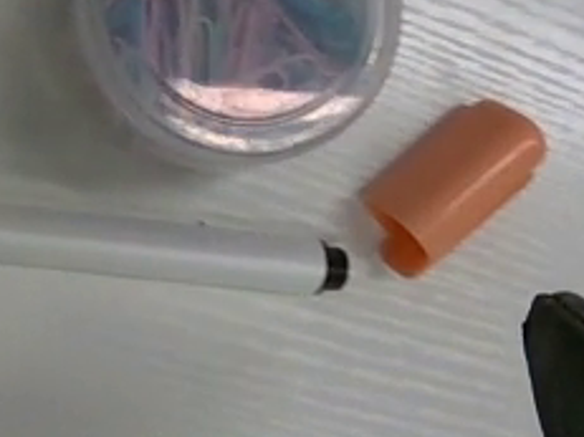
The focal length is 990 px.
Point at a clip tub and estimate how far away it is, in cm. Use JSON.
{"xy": [238, 1], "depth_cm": 18.6}
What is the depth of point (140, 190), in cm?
22.4
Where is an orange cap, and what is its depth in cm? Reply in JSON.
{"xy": [456, 185], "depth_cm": 22.2}
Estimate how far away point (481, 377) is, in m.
0.243
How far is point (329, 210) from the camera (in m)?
0.233
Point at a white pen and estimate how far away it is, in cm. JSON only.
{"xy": [61, 236], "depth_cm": 21.6}
